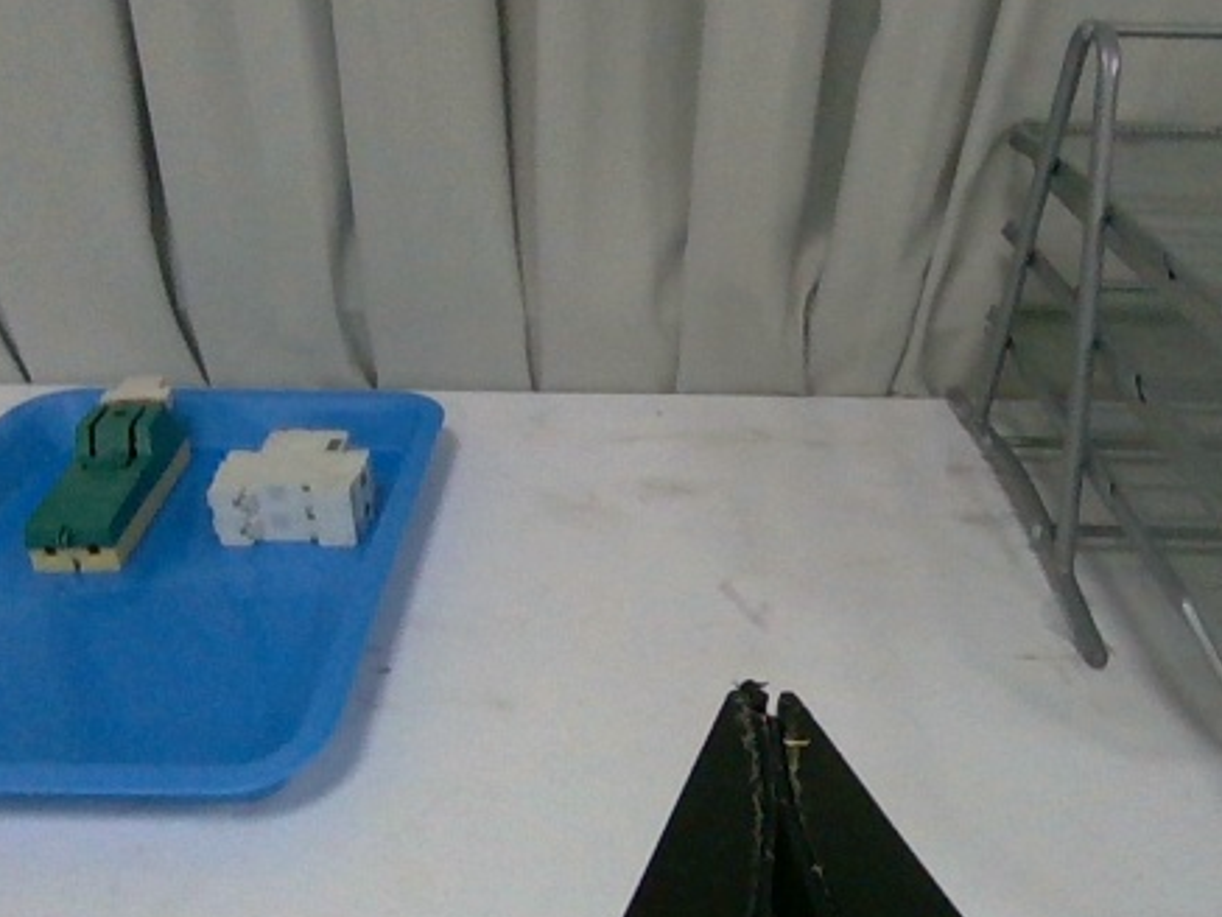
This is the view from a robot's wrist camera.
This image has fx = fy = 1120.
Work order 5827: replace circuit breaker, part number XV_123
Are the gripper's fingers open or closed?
The gripper's fingers are closed, or very nearly so.
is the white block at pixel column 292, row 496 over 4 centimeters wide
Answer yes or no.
yes
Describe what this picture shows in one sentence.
A black gripper points over a white table that holds a blue tray with a green-and-cream object and a white block-shaped object in it, with a grey metal rack on the right and a pale curtain behind.
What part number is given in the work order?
XV_123
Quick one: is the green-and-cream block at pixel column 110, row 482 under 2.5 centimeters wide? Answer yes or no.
no
